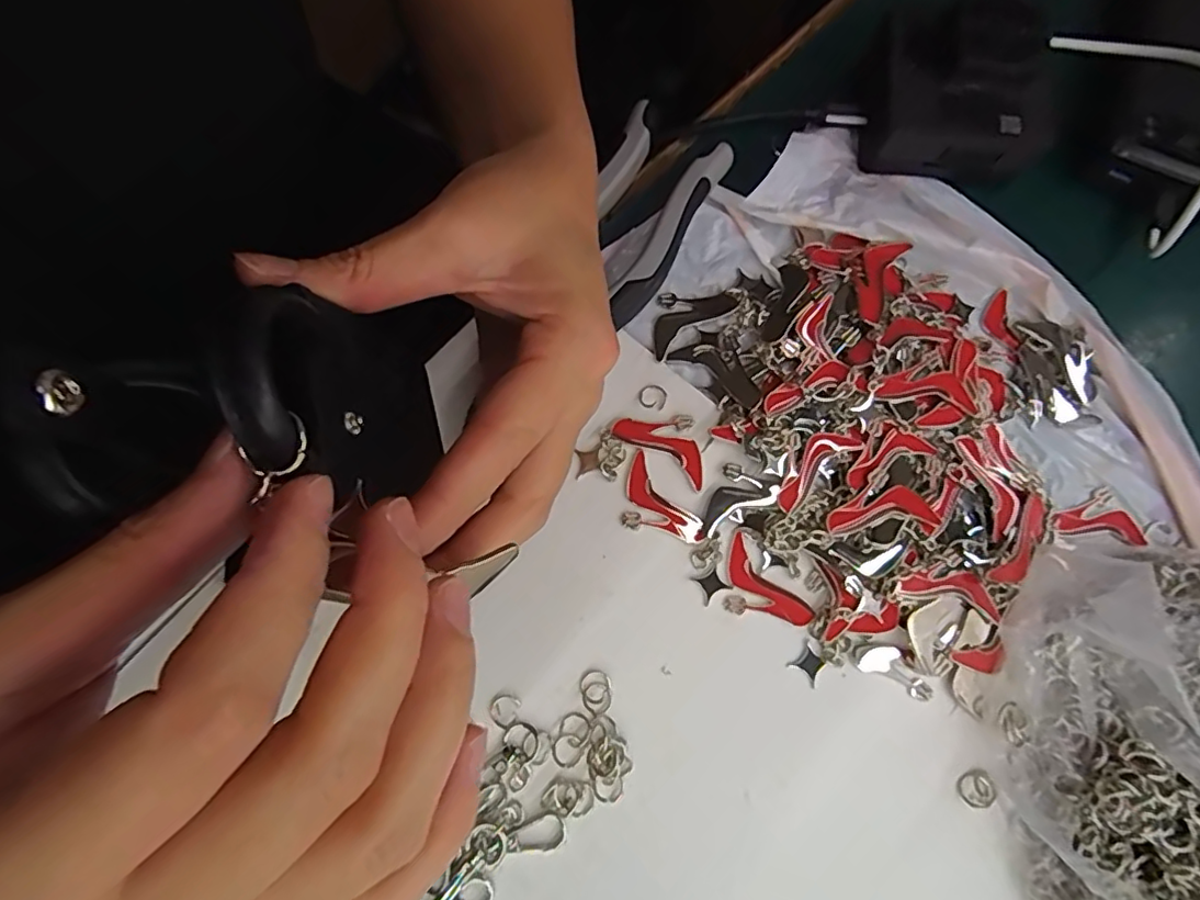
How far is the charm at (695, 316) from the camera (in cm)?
28.9
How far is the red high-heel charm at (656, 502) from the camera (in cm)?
26.8
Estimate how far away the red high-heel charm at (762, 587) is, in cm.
26.3
